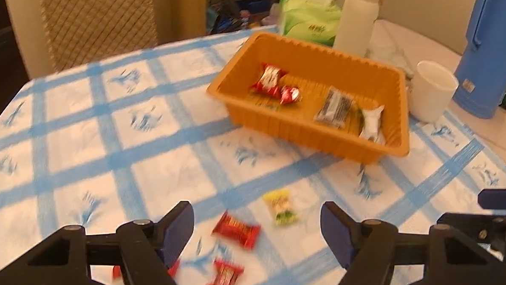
### How far does the white cup @ 431,91 lie from the point of view of this shot (inches)?
18.2 in

### How far does the dark packet @ 334,110 lie from the point of view of this shot (inches)?
18.5 in

### How far does the blue thermos @ 499,39 lie from the point of view of this shot (inches)?
17.8 in

### How far does the white bottle @ 359,14 lie from the point of view of this shot (inches)?
20.8 in

### How far does the orange tray @ 307,133 lie from the point of view of this shot (inches)?
16.1 in

### How far does the yellow-green candy @ 280,206 lie from the point of view of this shot (inches)?
14.1 in

### Which sits closer to the camera, the white packet @ 370,122 or the green tissue box @ 307,18, in this frame?
the white packet

